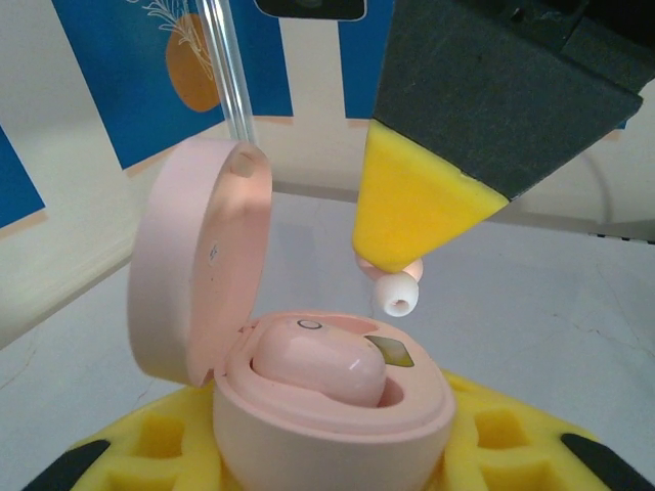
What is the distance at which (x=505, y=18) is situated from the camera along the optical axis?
3.28 inches

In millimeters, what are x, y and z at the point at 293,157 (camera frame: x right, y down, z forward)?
(-72, -177, 824)

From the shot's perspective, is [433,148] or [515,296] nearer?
[433,148]

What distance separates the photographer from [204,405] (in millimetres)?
71

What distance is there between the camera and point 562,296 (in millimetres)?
462

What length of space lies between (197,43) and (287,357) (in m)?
0.786

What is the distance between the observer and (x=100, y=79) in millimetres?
569

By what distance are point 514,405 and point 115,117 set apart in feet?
2.206

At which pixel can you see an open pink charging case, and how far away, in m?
(328, 414), 0.052 m

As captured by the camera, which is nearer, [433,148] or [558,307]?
[433,148]

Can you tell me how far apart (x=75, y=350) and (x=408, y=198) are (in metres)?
0.522

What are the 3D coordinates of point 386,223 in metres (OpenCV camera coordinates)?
(0.014, -0.005, 0.096)

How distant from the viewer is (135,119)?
62.8 cm

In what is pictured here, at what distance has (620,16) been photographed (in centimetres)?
8.1

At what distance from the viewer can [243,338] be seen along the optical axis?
0.073m

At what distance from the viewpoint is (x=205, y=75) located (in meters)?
0.742

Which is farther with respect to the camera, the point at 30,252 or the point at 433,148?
the point at 30,252

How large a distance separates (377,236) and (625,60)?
63mm
